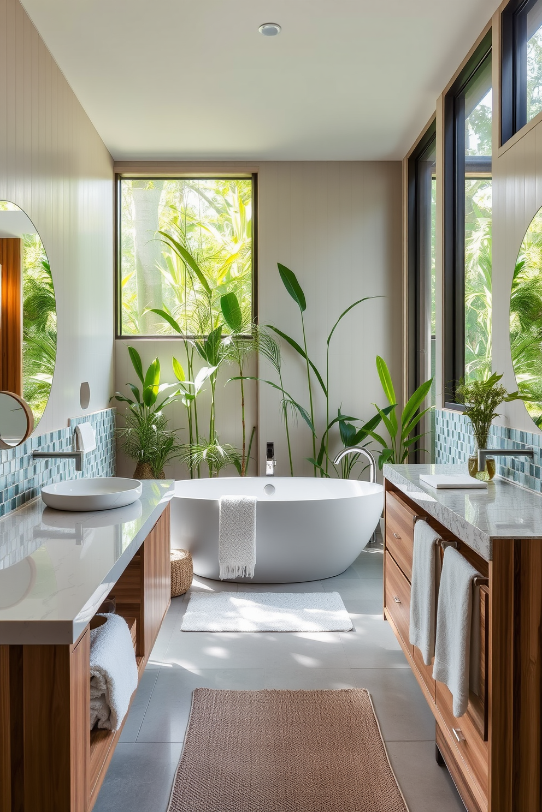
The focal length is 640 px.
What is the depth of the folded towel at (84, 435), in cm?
304.7
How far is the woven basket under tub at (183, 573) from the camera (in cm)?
352.7
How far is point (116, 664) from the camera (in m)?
1.56
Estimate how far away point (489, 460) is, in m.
2.38
